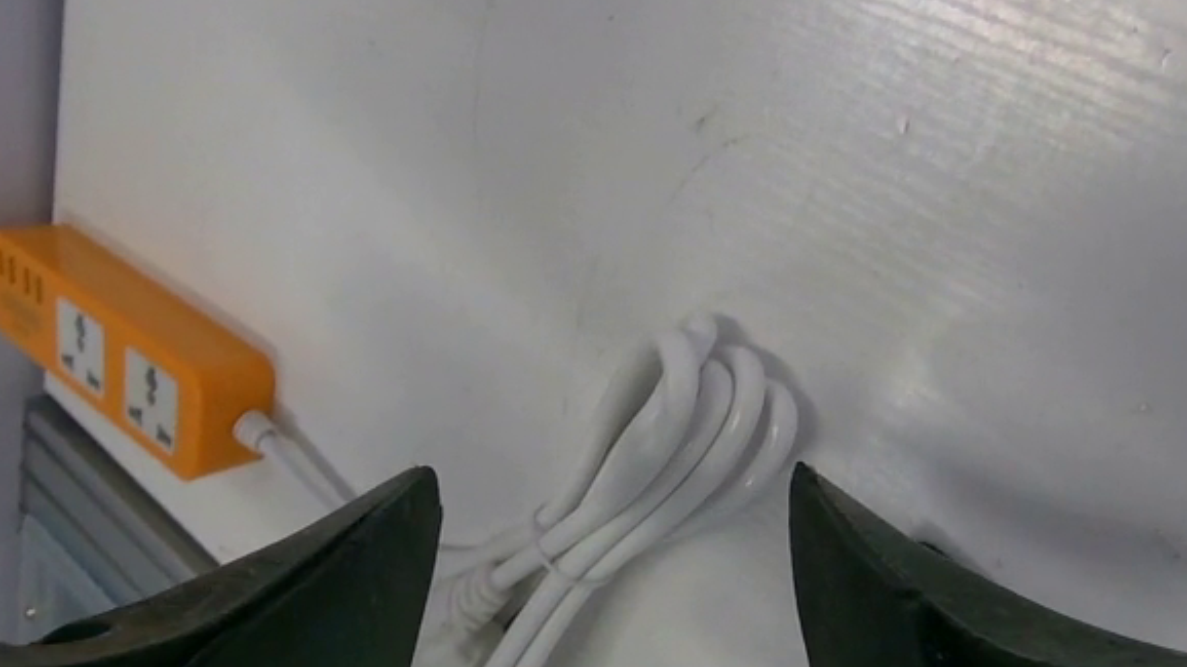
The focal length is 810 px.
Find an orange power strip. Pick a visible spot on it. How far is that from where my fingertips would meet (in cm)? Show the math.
Where the fingertips would meet: at (609, 490), depth: about 14.9 cm
Orange power strip: at (144, 358), depth: about 30.3 cm
Forward = object depth - fingertip depth = 30.3 - 14.9 = 15.4 cm
Right of the fingertips: about -18.2 cm
Down from the fingertips: about -3.1 cm
Total distance = sqrt(forward^2 + right^2 + down^2) = sqrt(15.4^2 + (-18.2)^2 + (-3.1)^2) = 24.0 cm
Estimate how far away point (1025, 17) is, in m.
0.16
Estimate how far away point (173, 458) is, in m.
0.31
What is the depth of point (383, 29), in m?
0.25
